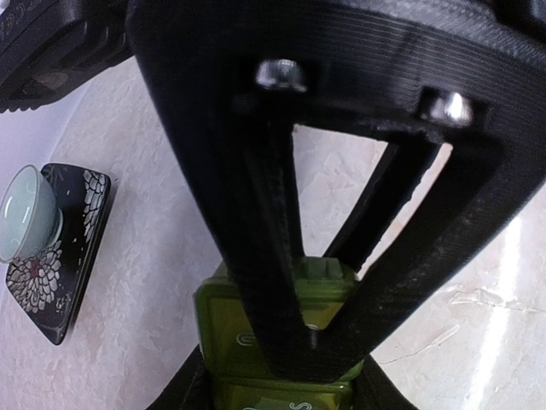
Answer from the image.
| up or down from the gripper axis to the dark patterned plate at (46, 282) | Down |
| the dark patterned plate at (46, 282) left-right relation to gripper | Left |
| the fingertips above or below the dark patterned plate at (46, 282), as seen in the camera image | Below |
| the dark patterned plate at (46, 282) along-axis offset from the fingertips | 6.1 inches |
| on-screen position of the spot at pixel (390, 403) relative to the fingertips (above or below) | Below |
